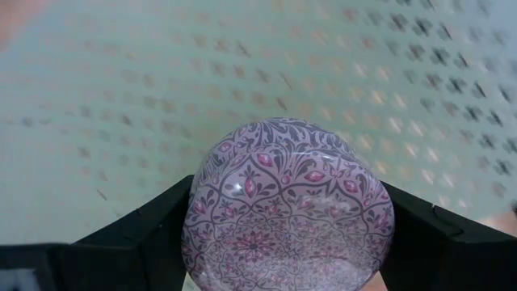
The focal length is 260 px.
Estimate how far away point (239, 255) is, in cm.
7.9
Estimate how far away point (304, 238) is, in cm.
7.7
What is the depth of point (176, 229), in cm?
7.8
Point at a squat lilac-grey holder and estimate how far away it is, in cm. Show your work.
Pixel: (289, 225)
Opposite edges: (189, 204), (391, 204)
Size in pixels = 391 - 189 = 202 px
True size: about 5.9 cm
Depth = focal length * true size / size in pixels = 260 * 5.9 / 202 = 7.6 cm
